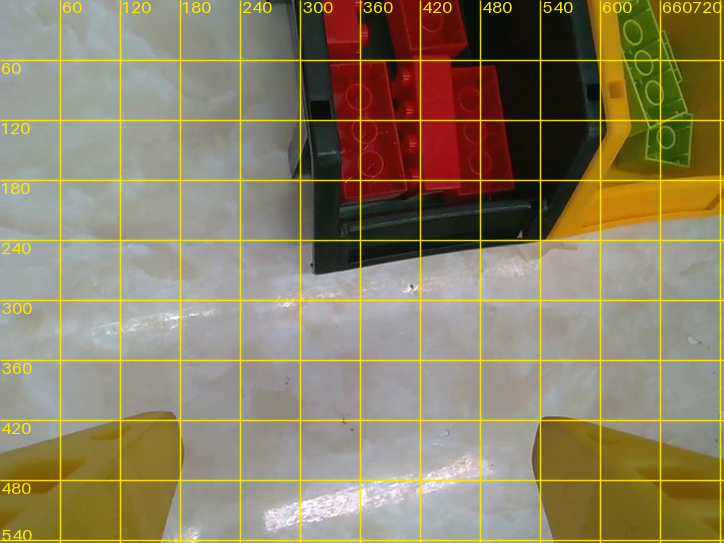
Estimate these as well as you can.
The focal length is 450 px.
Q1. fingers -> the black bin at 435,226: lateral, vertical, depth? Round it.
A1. 1 inch right, 0 inches up and 5 inches forward.

